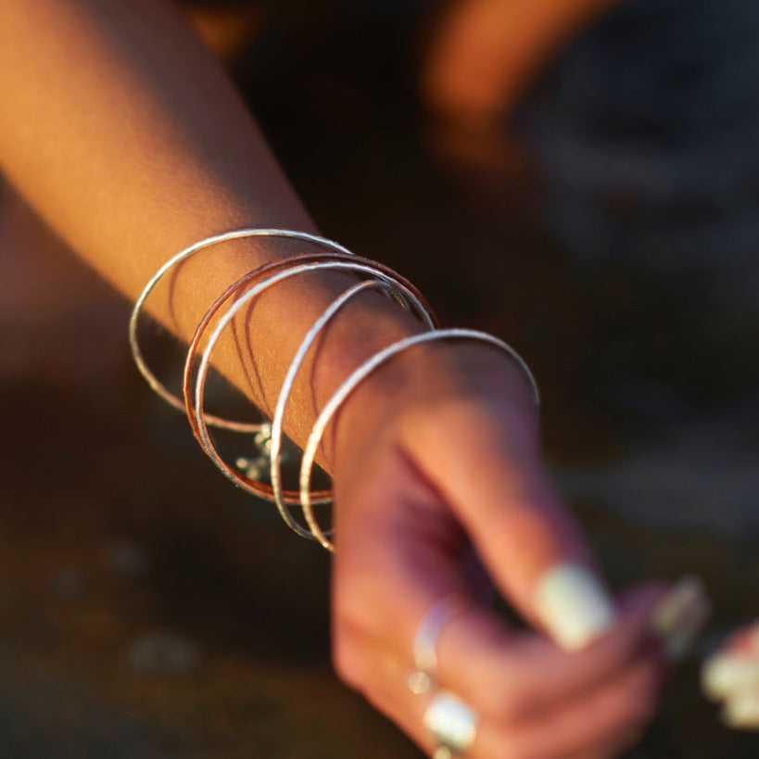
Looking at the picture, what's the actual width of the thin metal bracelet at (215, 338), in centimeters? 5.6 centimeters.
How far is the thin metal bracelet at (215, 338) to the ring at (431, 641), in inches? 4.3 inches.
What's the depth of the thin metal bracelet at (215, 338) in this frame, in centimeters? 34.7 centimeters.
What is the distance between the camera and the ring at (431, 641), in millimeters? 273 millimeters.
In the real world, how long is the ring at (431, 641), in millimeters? 21 millimeters.
